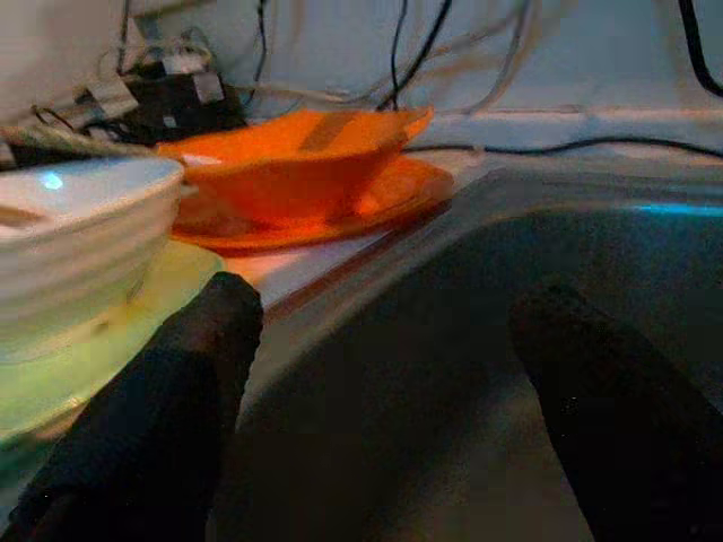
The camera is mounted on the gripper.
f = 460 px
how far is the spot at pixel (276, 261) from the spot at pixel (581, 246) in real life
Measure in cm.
The actual distance between the spot at pixel (581, 246) and the spot at pixel (276, 261) is close to 21.1 cm.
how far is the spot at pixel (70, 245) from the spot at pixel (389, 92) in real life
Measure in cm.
The actual distance between the spot at pixel (389, 92) and the spot at pixel (70, 245) is close to 38.5 cm.
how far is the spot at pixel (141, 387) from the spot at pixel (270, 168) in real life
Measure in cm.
The actual distance between the spot at pixel (270, 168) and the spot at pixel (141, 387) is close to 20.7 cm.
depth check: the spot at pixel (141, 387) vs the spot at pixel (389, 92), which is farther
Ranking the spot at pixel (141, 387) and the spot at pixel (389, 92) by depth, the farther comes out as the spot at pixel (389, 92).
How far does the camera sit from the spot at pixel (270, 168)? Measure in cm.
The spot at pixel (270, 168) has a depth from the camera of 25.5 cm.
